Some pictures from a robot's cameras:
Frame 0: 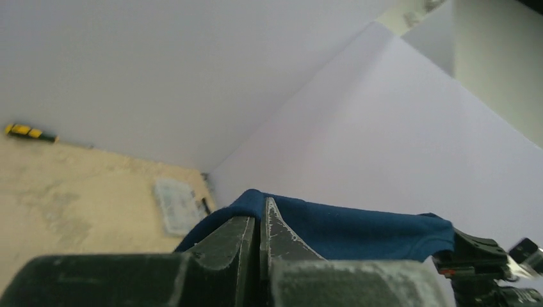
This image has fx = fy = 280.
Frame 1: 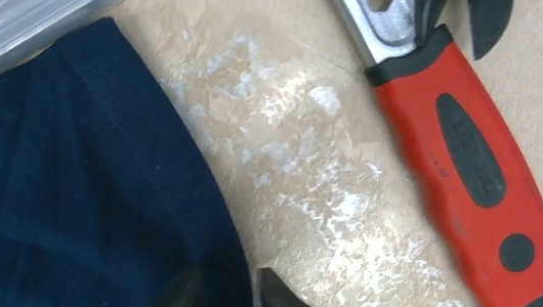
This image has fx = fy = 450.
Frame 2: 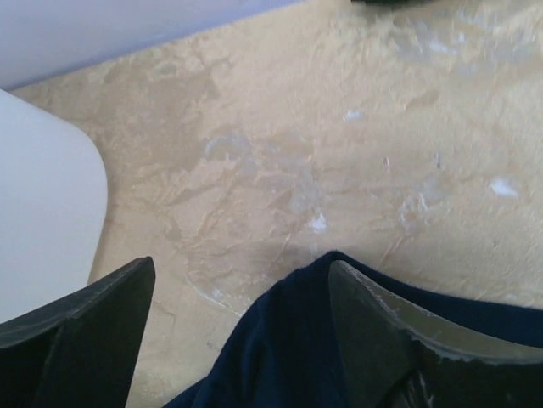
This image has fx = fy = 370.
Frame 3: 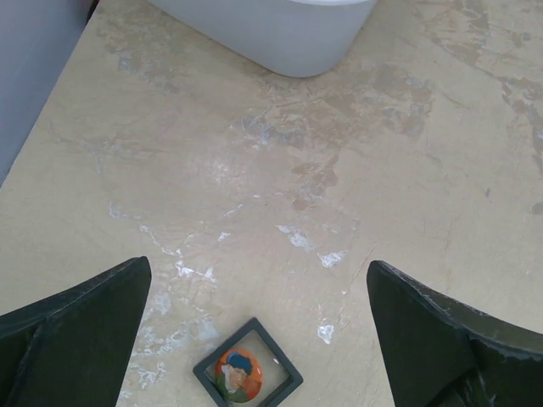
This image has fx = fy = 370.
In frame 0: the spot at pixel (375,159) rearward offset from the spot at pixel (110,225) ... 17.4 centimeters
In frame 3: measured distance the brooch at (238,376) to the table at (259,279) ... 8.6 centimeters
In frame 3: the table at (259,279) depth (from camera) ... 35.1 centimeters
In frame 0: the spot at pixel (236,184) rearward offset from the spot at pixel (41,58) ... 57.1 centimeters
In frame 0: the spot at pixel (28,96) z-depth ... 63.4 centimeters
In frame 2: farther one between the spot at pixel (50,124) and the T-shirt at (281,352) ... The spot at pixel (50,124)
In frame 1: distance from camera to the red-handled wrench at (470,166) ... 14.8 centimeters
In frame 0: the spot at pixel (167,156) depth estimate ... 102.3 centimeters
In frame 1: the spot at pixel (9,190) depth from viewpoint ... 14.0 centimeters
